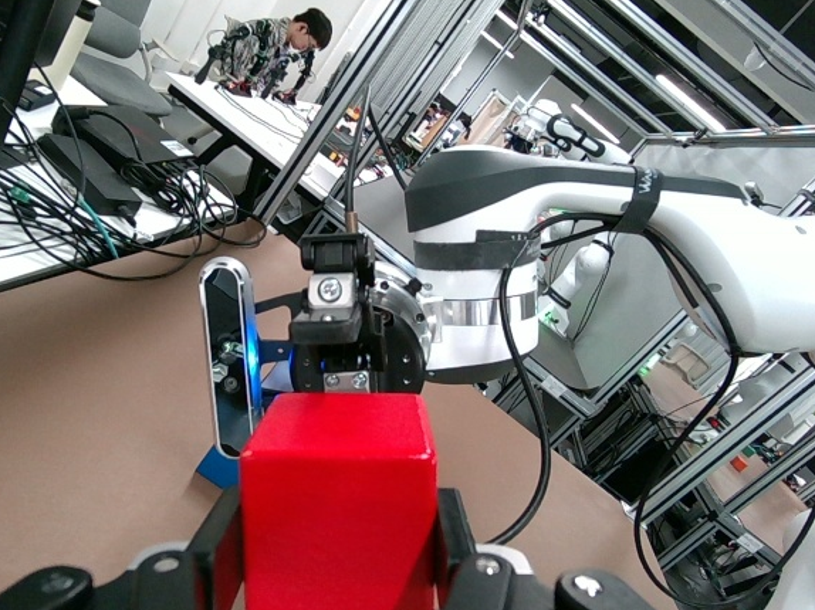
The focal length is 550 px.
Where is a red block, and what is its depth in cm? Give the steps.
Pixel: (337, 466)
Opposite edges: (243, 509), (436, 509)
Span in pixels = 436 - 243 = 193 px
True span ≈ 5.0 cm
Depth = focal length · true span / span in pixels = 550 · 5.0 / 193 = 14.2 cm
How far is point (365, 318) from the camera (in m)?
0.272
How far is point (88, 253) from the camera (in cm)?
80.0
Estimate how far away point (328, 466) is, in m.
0.140
